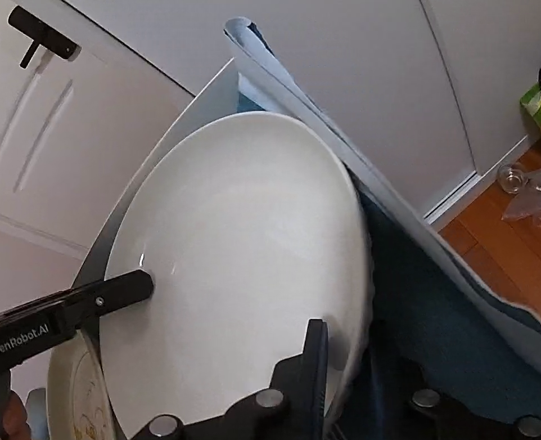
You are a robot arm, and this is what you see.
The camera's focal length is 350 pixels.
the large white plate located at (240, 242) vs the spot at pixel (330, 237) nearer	the spot at pixel (330, 237)
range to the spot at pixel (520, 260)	657 millimetres
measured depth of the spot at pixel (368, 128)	506 millimetres
